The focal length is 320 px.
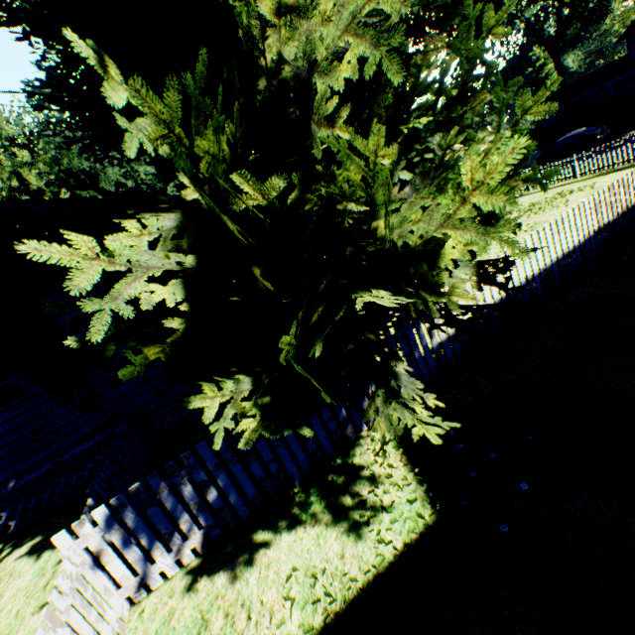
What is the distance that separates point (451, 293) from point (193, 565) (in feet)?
16.4

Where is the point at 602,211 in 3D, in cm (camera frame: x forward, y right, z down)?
(777, 698, -258)

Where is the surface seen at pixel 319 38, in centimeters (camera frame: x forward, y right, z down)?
(324, 3, -285)

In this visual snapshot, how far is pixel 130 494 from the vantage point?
5840 millimetres

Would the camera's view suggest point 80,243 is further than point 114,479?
No

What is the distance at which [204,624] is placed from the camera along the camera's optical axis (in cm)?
363

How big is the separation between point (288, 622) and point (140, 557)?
2184 millimetres

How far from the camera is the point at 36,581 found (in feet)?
18.0

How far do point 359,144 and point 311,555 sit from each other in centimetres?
445

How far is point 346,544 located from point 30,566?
645 cm

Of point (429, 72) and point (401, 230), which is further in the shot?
point (429, 72)

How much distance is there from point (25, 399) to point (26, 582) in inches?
140

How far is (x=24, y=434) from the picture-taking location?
723 centimetres

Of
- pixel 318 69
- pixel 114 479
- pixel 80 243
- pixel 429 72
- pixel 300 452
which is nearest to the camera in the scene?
pixel 80 243

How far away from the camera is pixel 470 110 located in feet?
13.8

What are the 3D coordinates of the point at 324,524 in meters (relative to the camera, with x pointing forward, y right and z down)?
(4.18, 0.10, 2.72)

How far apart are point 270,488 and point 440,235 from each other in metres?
4.26

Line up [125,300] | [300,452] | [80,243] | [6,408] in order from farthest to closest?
[6,408] > [300,452] > [125,300] > [80,243]

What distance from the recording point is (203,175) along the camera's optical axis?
246cm

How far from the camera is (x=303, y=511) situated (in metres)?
4.51

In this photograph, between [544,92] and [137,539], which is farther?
[137,539]

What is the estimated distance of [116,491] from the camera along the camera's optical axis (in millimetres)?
5434

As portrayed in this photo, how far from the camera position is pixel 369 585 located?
3293 mm
